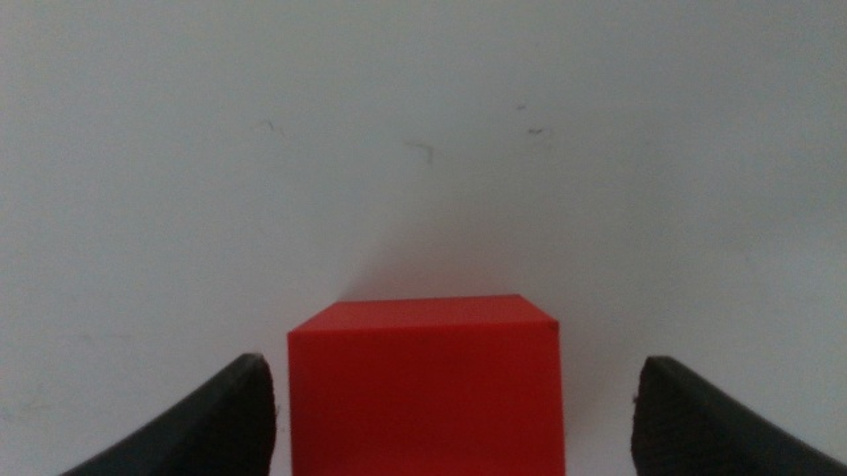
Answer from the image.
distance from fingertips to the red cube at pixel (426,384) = 0.009 m
